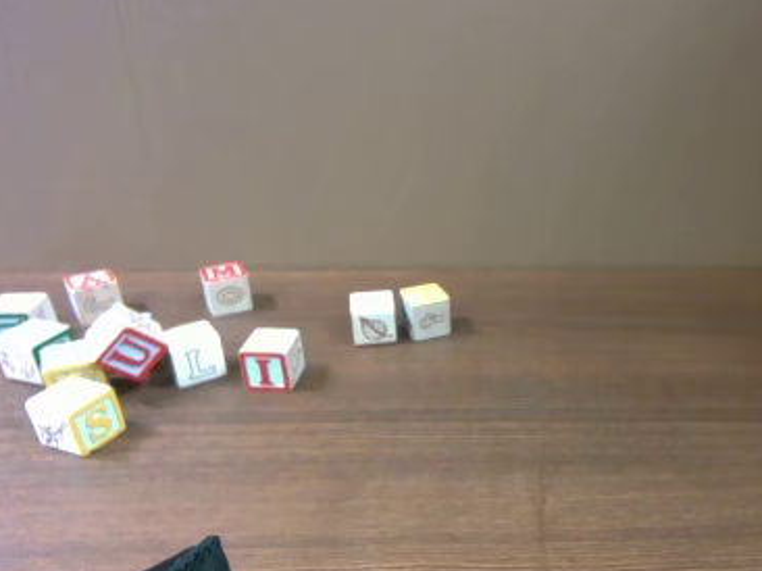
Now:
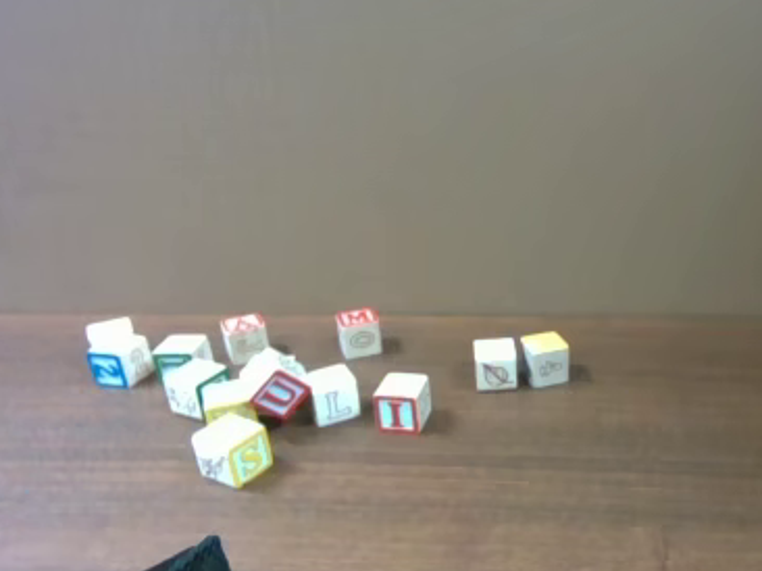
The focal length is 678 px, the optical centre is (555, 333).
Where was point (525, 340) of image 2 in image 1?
[404, 293]
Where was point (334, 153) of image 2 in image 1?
[189, 92]
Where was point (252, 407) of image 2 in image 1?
[100, 368]
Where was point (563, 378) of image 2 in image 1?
[444, 330]
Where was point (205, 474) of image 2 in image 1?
[44, 442]
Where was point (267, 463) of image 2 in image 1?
[118, 428]
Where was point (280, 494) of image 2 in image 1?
[133, 460]
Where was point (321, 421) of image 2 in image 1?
[182, 382]
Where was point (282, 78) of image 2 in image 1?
[122, 5]
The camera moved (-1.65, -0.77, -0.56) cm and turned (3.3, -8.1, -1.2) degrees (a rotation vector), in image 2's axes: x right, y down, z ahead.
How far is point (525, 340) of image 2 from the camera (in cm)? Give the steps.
Match in image 1: (404, 293)
Lens distortion: small
With the camera's turn undone = (404, 293) rotated by (-3.3, 8.1, 1.2) degrees = (503, 330)
Parallax in x = 503 − 525 = -22 px
Pixels from centre = 503 − 555 = -52 px
Depth = (focal length × move right − pixels from centre × move ahead) / parallax = (678 × (-1.65) − (-52) × (-0.56)) / (-22) = (-1118.7 − 29.12) / (-22) = -1147.82 / (-22) = 52.2 cm
